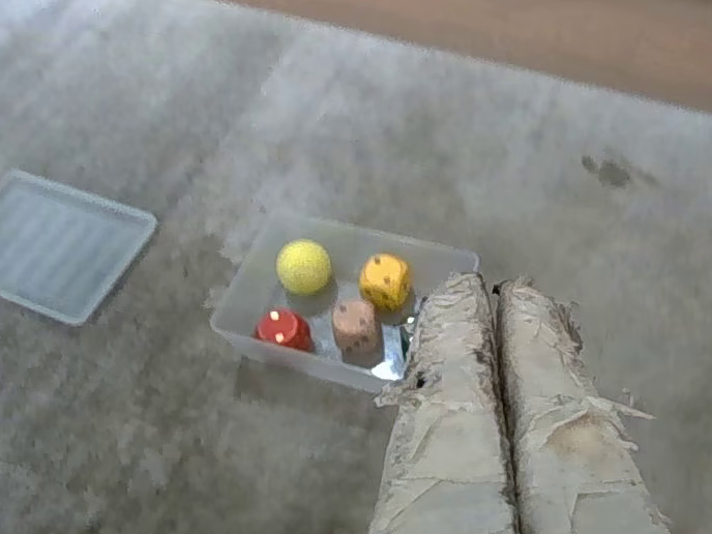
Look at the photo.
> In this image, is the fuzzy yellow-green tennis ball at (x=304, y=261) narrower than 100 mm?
yep
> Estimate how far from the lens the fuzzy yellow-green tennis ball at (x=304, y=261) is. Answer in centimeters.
Maybe 79.9 cm.
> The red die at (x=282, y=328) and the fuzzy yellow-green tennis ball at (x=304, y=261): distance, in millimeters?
roughly 92 mm
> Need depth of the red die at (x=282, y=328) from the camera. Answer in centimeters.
Its depth is about 76.1 cm.
